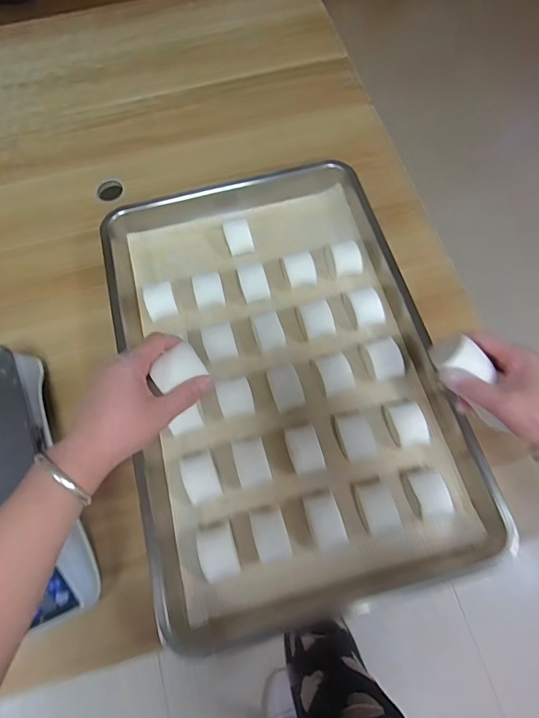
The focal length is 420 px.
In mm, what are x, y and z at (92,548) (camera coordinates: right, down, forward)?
(-212, 227, 506)

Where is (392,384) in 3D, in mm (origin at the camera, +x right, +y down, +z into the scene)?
(164, 34, 568)

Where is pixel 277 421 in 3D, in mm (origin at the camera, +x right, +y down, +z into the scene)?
(10, 81, 545)

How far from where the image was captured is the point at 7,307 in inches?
26.50

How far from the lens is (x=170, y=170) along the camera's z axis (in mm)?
765

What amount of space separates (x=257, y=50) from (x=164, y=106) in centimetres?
23.1

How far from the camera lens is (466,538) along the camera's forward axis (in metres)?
0.498

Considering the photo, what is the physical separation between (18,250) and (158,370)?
1.644 feet

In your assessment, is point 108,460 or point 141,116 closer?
point 108,460

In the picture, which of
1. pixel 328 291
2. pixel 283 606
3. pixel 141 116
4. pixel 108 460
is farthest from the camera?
pixel 141 116

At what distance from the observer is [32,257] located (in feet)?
2.306

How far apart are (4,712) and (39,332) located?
0.824 metres

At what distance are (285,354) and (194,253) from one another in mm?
221

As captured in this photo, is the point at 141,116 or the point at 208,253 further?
the point at 141,116

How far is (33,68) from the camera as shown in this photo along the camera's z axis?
2.818ft

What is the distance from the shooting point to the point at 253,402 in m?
0.550

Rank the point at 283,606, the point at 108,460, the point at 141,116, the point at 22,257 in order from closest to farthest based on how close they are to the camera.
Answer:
the point at 108,460 → the point at 283,606 → the point at 22,257 → the point at 141,116

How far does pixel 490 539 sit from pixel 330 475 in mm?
190

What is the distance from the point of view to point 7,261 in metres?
0.702

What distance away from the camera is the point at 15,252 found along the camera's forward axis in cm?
70.7

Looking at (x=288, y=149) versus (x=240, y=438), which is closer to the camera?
(x=240, y=438)

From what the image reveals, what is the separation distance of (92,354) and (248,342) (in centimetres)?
23.2

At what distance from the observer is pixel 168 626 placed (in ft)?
1.427
